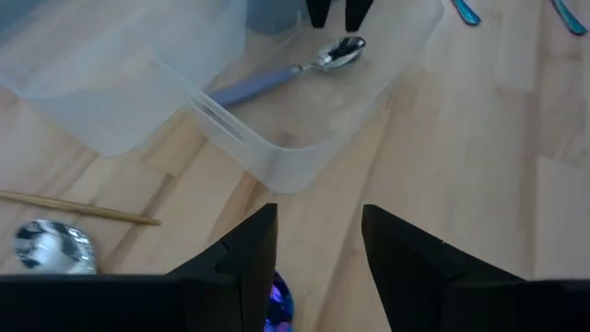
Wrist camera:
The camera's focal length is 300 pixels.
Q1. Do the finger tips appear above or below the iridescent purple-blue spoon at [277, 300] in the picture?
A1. above

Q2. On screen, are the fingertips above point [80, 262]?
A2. yes

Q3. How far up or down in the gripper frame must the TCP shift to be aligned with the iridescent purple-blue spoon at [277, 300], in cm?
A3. down 8.2

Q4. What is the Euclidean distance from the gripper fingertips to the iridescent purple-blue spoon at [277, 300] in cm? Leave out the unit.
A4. 9.7

